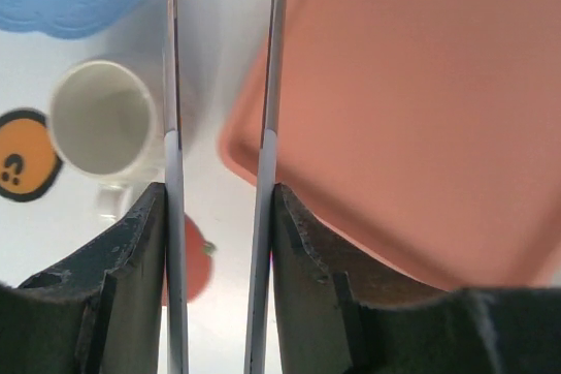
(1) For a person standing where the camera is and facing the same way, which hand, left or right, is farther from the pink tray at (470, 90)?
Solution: left
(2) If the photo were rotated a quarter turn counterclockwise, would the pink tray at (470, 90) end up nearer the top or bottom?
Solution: top
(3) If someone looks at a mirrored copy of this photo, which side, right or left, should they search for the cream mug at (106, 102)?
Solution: right
